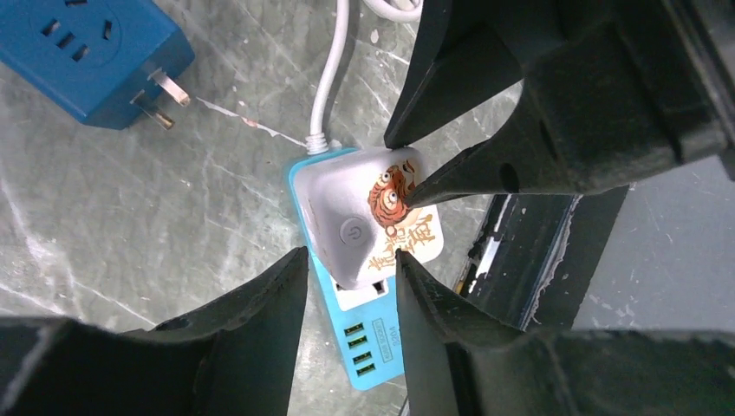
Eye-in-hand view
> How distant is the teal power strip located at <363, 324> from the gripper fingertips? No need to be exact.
Around 4 in
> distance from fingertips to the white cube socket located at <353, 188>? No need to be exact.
Around 1 in
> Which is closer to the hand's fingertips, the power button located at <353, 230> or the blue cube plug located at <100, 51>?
The power button
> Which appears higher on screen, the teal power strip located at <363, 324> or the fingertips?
The fingertips
